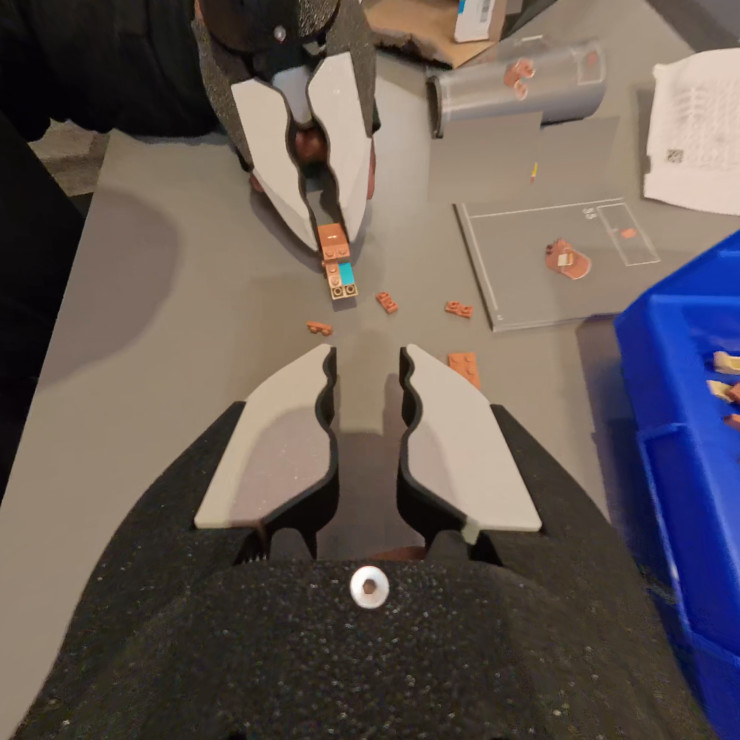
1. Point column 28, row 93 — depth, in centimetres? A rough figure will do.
Approximately 25 centimetres
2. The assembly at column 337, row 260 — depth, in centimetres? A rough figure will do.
Approximately 20 centimetres
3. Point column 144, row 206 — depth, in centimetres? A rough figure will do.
Approximately 26 centimetres
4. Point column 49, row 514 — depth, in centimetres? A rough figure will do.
Approximately 17 centimetres
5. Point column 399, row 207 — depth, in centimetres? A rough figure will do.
Approximately 25 centimetres
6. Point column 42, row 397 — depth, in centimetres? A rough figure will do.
Approximately 20 centimetres
